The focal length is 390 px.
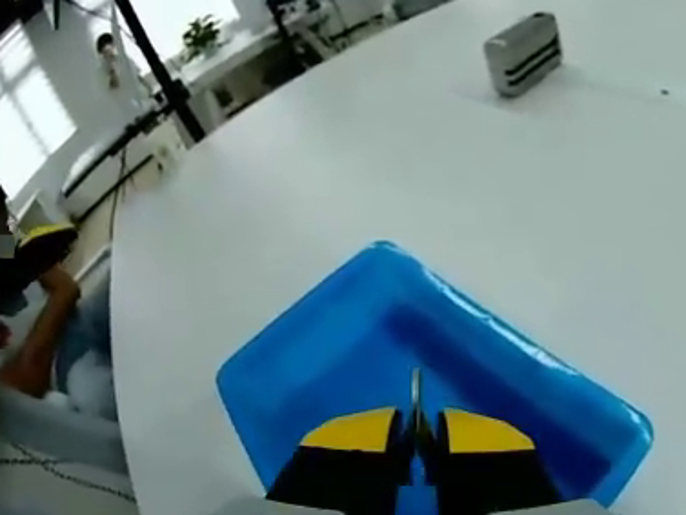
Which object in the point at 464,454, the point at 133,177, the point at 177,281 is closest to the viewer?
the point at 464,454

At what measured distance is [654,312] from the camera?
0.508 ft

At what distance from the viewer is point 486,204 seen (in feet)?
0.876

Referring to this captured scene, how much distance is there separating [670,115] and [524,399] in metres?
0.300

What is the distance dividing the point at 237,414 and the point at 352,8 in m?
4.669

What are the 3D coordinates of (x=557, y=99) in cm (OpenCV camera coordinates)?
(21.5, -16.2, 32.3)

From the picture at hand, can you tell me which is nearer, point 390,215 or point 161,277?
point 390,215

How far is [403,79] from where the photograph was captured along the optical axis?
0.511 m

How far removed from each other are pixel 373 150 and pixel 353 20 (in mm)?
4374

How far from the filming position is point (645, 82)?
0.282m

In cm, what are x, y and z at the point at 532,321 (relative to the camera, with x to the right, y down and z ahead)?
(10.3, 3.7, 19.1)

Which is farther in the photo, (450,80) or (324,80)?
(324,80)

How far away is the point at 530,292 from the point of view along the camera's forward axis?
0.204m

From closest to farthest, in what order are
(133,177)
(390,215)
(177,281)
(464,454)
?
1. (464,454)
2. (390,215)
3. (177,281)
4. (133,177)

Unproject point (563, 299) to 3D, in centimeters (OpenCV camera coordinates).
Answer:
(12.2, 2.6, 19.0)

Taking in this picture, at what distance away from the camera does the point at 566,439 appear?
0.445 feet

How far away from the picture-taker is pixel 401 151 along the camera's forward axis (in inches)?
14.43

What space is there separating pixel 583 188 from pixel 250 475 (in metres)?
0.295

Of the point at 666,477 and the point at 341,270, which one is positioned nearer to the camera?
the point at 666,477

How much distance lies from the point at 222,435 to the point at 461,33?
690 mm

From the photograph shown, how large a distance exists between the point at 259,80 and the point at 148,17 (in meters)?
1.745

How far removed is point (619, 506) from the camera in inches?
4.24

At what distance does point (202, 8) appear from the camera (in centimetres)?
325.4
